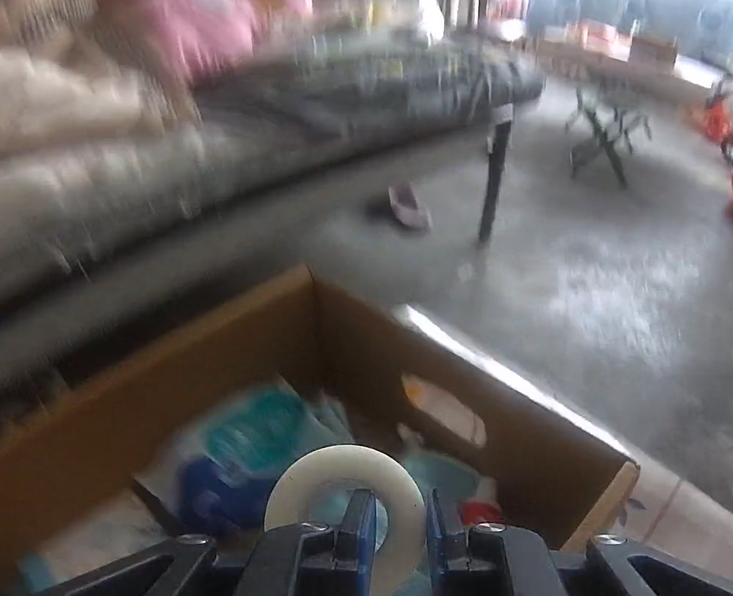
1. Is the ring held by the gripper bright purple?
No, it's off-white.
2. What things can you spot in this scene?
I can see a gripper, a pale ring, an open brown box with assorted items inside, a cushioned surface, a pink shoe and a green folding stool or stand.
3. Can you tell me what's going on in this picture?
A gripper holds a pale ring over an open box of assorted items, in a room with a bed or couch-like surface and a grey floor.
4. What's the range from the camera to point (18, 65), in cm? Leave out the unit.
60.5
5. Please verify whether the lens is less than 77 centimetres from point (460, 174).
No.
6. Point (409, 366) is how far from the camera, in cm? Leave out the unit.
36.4
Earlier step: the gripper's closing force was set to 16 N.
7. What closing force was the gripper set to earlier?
It was set to 16 N.
